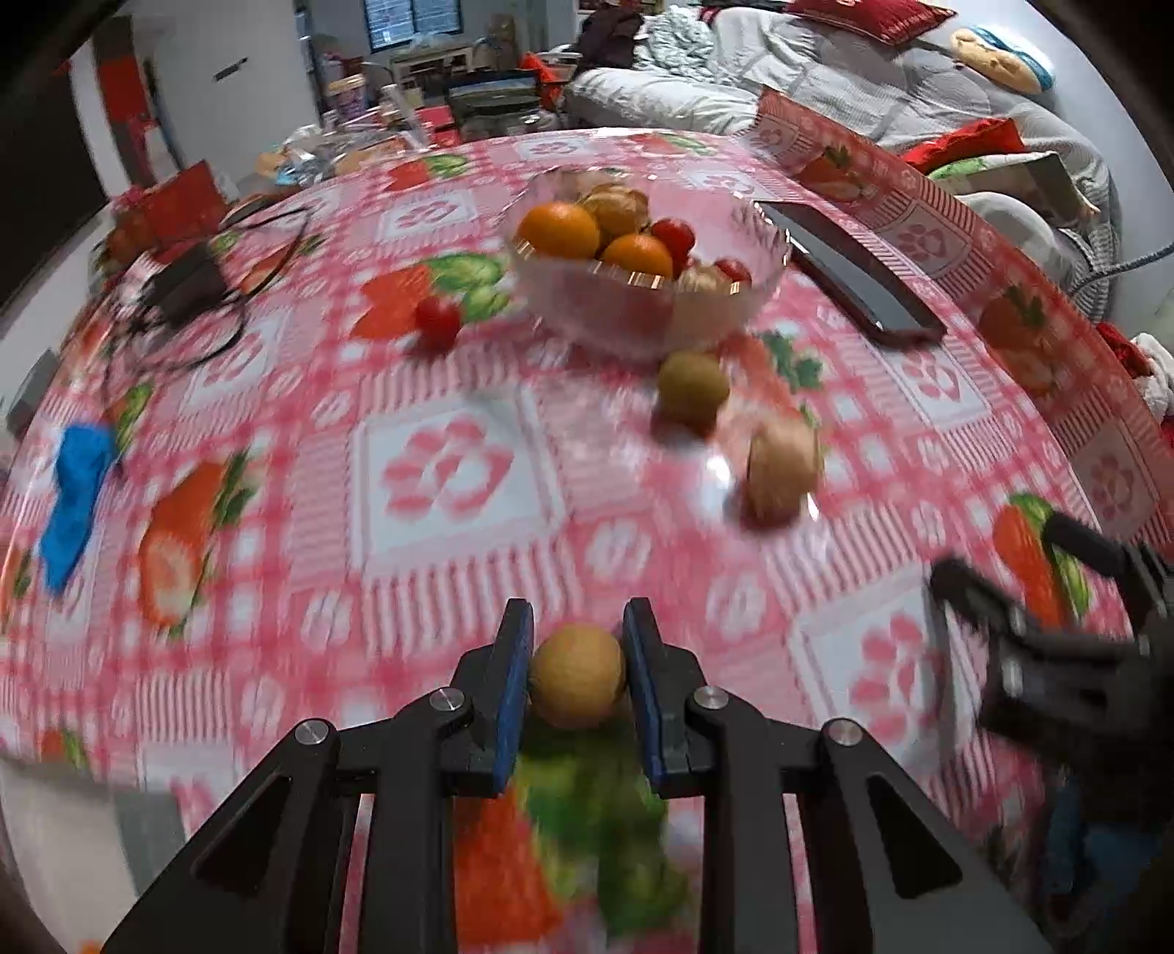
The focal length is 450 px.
I'd like to know the width of the greenish round fruit located at (692, 387). Reply in plain English.
Something like 0.026 m.
If you measured straight from the small tan round fruit located at (578, 676) to the greenish round fruit located at (692, 387) with a ruler, what would you get? Reply in plain English.
They're about 0.104 m apart.
How far off is the husked fruit located at (782, 470) from the loose cherry tomato located at (439, 321)? Reply in plain English.
About 0.149 m, straight-line.
Which has the larger distance to the camera, the husked fruit located at (782, 470) or the loose cherry tomato located at (439, 321)? Reply in plain English.
The loose cherry tomato is further.
